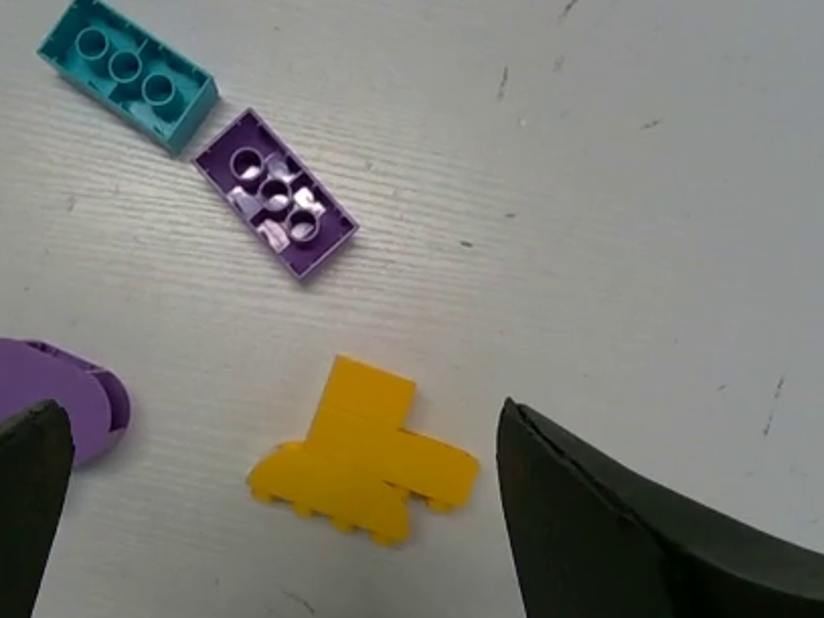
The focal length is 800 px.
length the small teal brick at pixel (165, 96) please
I need it in mm. Number only.
68
I'd like the distance from the camera to the purple brick at pixel (260, 177). I need it in mm. Number only.
308
Width of the purple brick at pixel (260, 177) please. I need it in mm. Number only.
31
Judging by the image, how wide do you think the small teal brick at pixel (165, 96) is (mm)? Number only.
34
What length does the purple brick at pixel (260, 177) have (mm)? Number only.
62
Could you estimate how far the small teal brick at pixel (165, 96) is from the camera (mm)? Number only.
319
How far into the scene is the purple oval lego at pixel (3, 375), counting from the camera (mm)? Number only.
297
